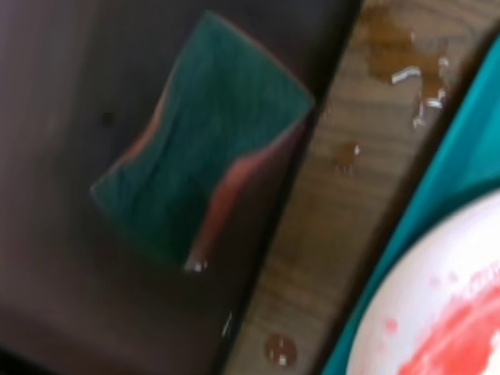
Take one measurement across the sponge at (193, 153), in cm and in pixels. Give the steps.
Real span ≈ 9.0 cm
Edge pixels: (132, 242), (265, 50)
Span in the image = √((265 - 132)² + (242 - 50)²) = 234 px
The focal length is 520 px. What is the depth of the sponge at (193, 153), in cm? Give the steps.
Distance from the camera = focal length × real span / span in the image = 520 × 9.0 / 234 = 20.0 cm
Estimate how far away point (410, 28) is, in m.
0.211
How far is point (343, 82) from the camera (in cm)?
21.8
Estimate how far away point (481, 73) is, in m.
0.192
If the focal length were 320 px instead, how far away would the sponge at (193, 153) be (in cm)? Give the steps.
Distance from the camera = focal length × real span / span in the image = 320 × 9.0 / 234 = 12.3 cm
